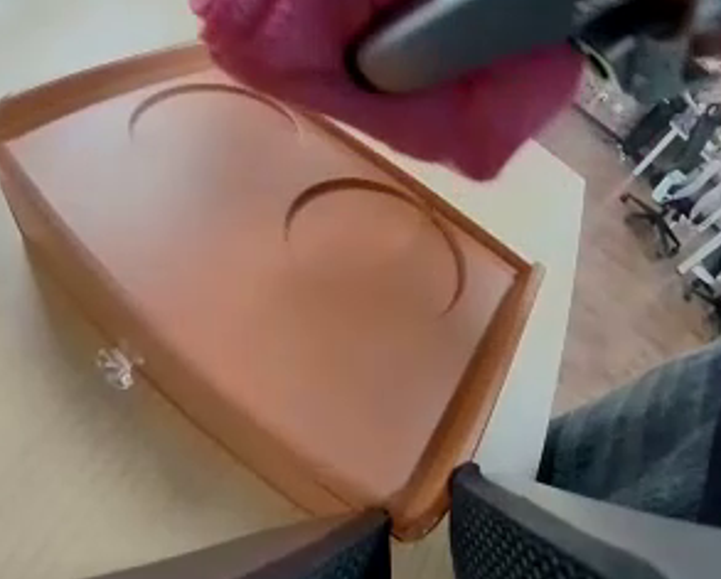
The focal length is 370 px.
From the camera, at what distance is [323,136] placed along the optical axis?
0.638 feet

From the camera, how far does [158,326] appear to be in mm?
111

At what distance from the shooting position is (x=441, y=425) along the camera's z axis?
12.1 centimetres

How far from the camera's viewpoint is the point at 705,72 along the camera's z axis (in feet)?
0.37

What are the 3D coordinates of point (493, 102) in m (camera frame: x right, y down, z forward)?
(0.051, -0.075, 0.133)

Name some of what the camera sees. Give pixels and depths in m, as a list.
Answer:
- tray (242, 272): 0.131 m

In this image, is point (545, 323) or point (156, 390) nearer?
point (156, 390)

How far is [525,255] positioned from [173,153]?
0.963 ft

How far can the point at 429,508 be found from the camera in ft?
0.36

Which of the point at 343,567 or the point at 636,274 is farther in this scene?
the point at 636,274

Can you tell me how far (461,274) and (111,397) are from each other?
0.17m

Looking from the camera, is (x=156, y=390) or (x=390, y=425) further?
(x=156, y=390)

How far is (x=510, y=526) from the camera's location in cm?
7.1

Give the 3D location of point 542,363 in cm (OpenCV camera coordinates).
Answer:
(13.3, 5.5, 24.9)

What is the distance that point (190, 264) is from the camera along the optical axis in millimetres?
126

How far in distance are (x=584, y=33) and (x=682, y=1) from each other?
0.04 meters

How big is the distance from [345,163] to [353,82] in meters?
0.07

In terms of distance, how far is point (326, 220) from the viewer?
159 millimetres
